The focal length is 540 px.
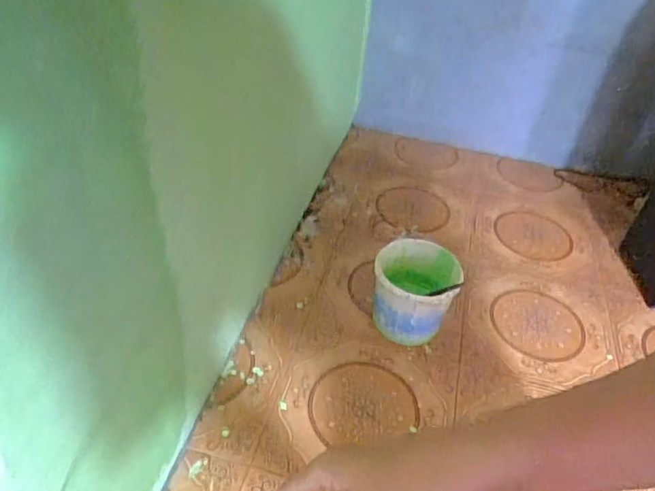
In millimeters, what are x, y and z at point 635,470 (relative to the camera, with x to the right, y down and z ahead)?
(178, 130, 311)

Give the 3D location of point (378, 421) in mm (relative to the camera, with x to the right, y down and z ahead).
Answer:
(115, 395, 1209)

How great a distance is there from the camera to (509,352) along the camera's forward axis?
4.629ft

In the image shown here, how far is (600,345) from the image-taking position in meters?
1.436

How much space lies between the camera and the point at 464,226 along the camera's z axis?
6.224 ft

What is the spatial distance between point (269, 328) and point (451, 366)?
1.533ft

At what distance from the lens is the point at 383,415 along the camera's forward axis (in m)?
1.222

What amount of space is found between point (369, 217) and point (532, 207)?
601mm

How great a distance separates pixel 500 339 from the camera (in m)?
1.449

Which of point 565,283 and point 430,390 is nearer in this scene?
point 430,390

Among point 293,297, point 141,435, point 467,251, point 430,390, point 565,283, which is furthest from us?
point 467,251

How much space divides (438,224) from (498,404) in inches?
25.29

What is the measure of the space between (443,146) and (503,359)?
1.073m

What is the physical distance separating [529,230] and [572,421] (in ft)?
5.176

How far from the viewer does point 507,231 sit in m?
1.780

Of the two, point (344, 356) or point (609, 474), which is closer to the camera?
point (609, 474)

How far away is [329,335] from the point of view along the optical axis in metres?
1.389

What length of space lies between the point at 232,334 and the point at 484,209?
3.311 ft

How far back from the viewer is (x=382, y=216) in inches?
68.08

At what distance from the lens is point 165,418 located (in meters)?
1.106

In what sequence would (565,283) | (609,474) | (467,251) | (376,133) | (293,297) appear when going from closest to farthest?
(609,474)
(293,297)
(565,283)
(467,251)
(376,133)

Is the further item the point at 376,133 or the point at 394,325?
the point at 376,133

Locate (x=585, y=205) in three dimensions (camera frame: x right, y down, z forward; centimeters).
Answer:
(92.3, -14.5, 192.6)
